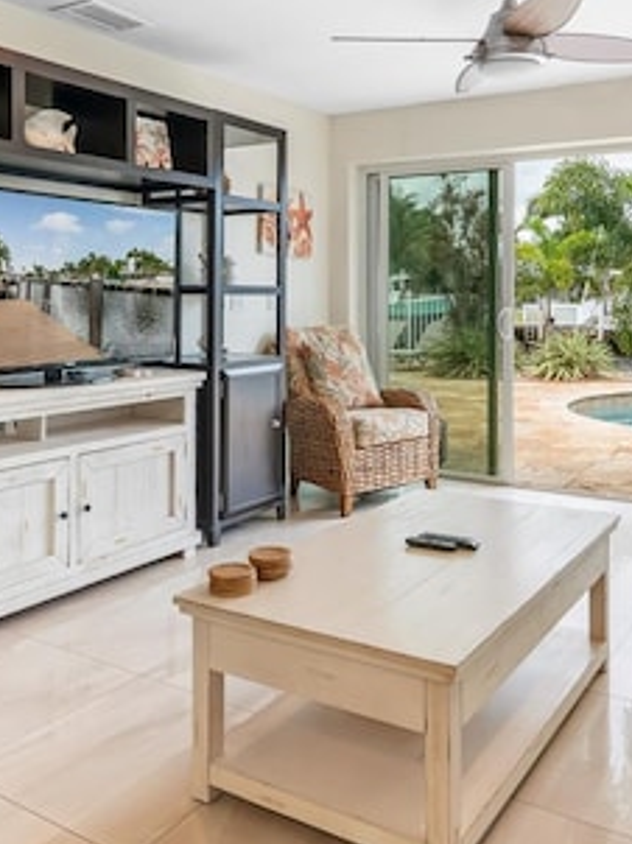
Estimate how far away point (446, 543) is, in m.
2.328
